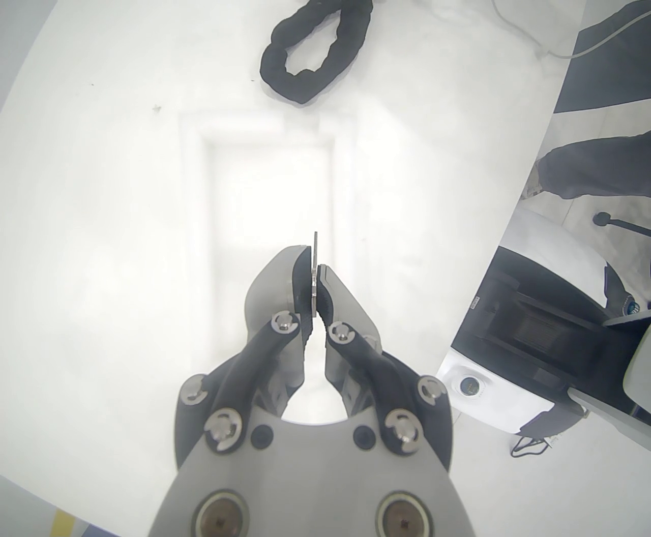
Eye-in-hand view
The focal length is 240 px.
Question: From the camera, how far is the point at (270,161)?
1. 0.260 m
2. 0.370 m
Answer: 1.

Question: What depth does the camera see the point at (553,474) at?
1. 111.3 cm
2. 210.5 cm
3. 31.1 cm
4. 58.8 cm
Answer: 1.

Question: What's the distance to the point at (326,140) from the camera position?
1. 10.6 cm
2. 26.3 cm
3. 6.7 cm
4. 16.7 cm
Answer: 2.

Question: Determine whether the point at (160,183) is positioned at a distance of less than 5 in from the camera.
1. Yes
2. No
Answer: 2.

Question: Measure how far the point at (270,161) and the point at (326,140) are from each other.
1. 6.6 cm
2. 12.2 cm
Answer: 1.

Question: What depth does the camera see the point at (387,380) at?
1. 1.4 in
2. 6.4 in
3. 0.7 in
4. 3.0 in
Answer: 4.

